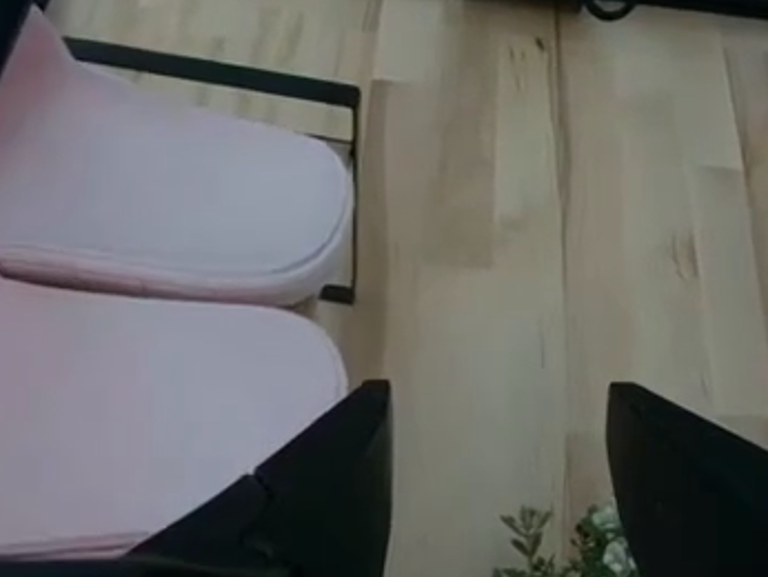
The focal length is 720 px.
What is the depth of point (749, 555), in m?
0.067
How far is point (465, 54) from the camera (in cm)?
54.9
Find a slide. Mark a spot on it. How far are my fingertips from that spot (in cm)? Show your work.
Where the fingertips would meet: at (504, 421), depth ~ 11.0 cm
Slide: at (118, 191), depth ~ 26.0 cm
Ahead = object depth - fingertip depth = 26.0 - 11.0 = 15.0 cm
Right of the fingertips ~ -12.6 cm
Down from the fingertips ~ -5.7 cm
Straight-line distance = sqrt(ahead**2 + right**2 + down**2) = sqrt(15.0**2 + (-12.6)**2 + (-5.7)**2) = 20.4 cm
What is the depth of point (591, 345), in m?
0.446
